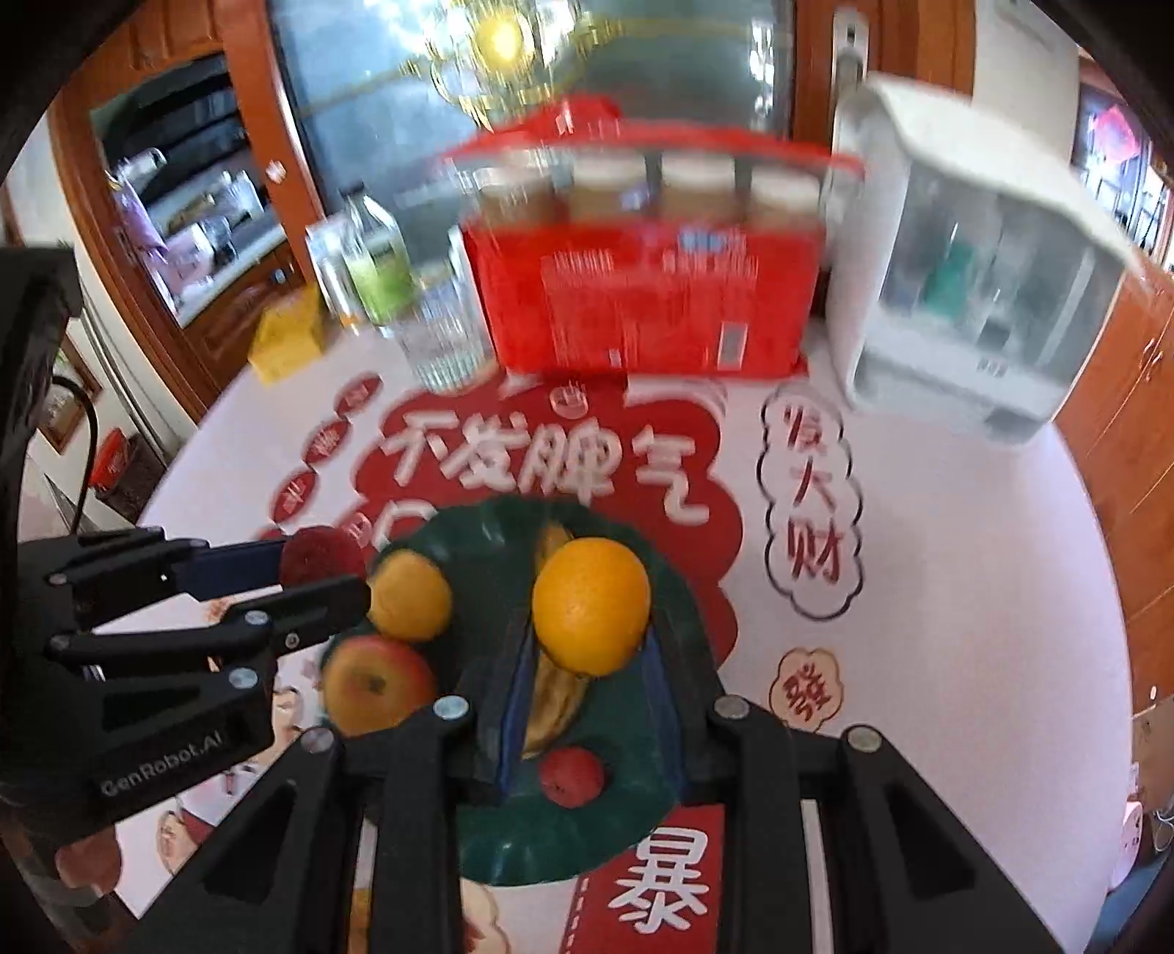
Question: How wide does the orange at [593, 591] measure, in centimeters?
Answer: approx. 3.0 cm

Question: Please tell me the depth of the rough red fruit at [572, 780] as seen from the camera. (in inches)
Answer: approx. 7.5 in

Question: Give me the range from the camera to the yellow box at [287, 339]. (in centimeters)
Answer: approx. 44.9 cm

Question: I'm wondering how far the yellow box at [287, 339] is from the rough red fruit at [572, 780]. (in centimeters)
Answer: approx. 57.3 cm

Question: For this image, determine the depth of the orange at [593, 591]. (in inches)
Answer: approx. 4.2 in

